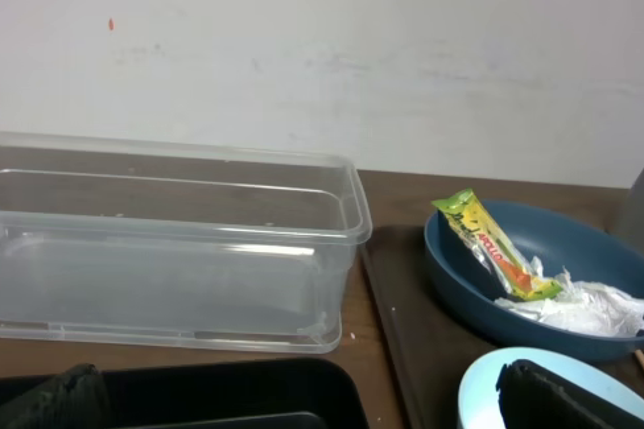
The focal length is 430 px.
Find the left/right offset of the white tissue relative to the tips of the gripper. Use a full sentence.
With respect to the gripper tips, the lateral displacement of the white tissue is 9.1 inches to the right.
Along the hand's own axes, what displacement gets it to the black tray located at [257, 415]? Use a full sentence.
The gripper should go 1.0 inches to the left, 5.8 inches down and 4.7 inches forward.
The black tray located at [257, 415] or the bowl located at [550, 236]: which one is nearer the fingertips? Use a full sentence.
Of the bowl located at [550, 236] and the black tray located at [257, 415], the fingertips are closer to the black tray.
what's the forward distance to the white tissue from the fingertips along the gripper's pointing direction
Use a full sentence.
Depth-wise, along the approach, the white tissue lies in front of the fingers by 8.1 inches.
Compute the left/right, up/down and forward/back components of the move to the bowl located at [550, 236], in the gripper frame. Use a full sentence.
It's 9.9 inches to the right, 4.7 inches down and 12.4 inches forward in the gripper's frame.
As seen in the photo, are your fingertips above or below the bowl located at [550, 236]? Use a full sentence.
In the photo, the fingertips are below the bowl located at [550, 236].
